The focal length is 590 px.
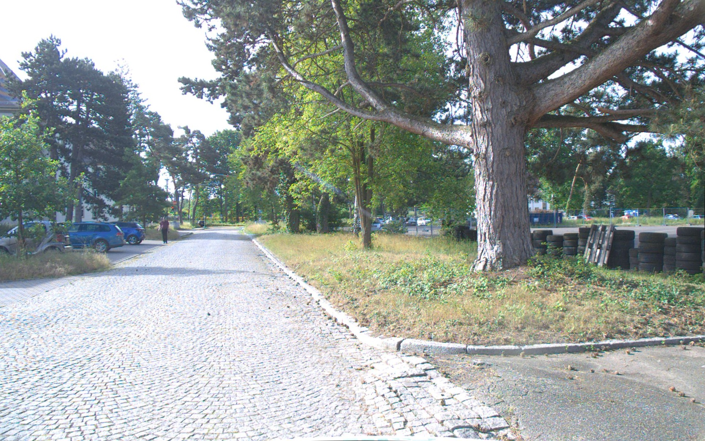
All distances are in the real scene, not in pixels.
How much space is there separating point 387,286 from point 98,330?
4852mm

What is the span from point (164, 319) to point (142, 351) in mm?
2428

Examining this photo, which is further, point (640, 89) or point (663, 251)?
point (663, 251)

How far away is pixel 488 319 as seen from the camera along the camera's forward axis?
7.29 metres

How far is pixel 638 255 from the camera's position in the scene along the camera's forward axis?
15.7 m

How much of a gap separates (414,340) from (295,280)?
8.87 meters

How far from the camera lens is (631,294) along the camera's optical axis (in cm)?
848

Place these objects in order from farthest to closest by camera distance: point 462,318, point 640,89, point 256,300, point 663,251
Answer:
point 663,251 → point 640,89 → point 256,300 → point 462,318

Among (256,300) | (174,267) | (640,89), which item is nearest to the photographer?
(256,300)

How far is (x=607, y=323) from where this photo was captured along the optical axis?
282 inches

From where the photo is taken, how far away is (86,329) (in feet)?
28.3

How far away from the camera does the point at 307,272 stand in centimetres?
1577

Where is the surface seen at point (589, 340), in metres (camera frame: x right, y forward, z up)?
(2.64, 6.76, -1.34)

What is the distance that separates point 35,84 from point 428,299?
5538cm

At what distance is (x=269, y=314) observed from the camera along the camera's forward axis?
32.0ft

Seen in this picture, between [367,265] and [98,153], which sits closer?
[367,265]

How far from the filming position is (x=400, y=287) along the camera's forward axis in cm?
1019

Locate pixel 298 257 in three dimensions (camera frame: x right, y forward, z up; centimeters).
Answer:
(-200, 1988, -129)

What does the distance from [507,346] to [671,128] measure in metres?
4.02

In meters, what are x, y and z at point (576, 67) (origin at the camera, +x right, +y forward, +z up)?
(3.69, 10.01, 2.39)

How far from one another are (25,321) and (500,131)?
27.1 ft

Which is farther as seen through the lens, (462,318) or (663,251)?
(663,251)

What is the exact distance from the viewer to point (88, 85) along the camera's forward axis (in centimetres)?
5633
